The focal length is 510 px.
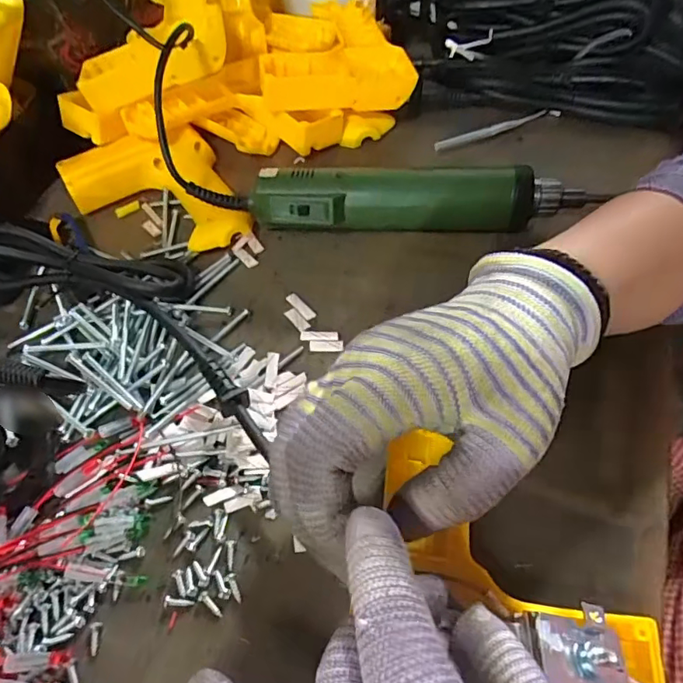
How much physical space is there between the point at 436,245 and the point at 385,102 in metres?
0.134

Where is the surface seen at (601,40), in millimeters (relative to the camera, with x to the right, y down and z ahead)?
(199, -231, 416)

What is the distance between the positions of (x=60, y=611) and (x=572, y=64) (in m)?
0.512

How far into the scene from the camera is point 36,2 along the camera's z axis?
35.8 cm

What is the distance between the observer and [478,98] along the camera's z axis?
0.440m

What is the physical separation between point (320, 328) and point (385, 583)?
20.7 cm

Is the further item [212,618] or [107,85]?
[107,85]

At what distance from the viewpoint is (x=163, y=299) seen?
32.9 centimetres

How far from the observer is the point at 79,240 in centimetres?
37.6

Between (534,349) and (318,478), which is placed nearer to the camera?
(318,478)

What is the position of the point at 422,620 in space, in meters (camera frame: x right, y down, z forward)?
(0.021, 0.073, 0.132)

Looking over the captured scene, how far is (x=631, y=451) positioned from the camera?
27.4 centimetres

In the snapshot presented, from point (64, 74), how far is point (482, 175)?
32.4cm

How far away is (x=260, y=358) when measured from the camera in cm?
31.3

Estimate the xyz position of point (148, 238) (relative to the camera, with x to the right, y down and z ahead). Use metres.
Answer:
(-0.145, -0.078, 0.383)

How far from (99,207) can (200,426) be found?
0.215m

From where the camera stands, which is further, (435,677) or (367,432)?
(367,432)

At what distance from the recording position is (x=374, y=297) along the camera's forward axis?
0.338 metres

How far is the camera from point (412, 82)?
15.95 inches

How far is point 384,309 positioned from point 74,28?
0.323 m

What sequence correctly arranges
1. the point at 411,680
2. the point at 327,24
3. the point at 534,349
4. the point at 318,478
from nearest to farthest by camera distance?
the point at 411,680 → the point at 318,478 → the point at 534,349 → the point at 327,24

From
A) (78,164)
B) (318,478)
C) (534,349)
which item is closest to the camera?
(318,478)

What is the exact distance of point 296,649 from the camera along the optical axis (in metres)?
0.223
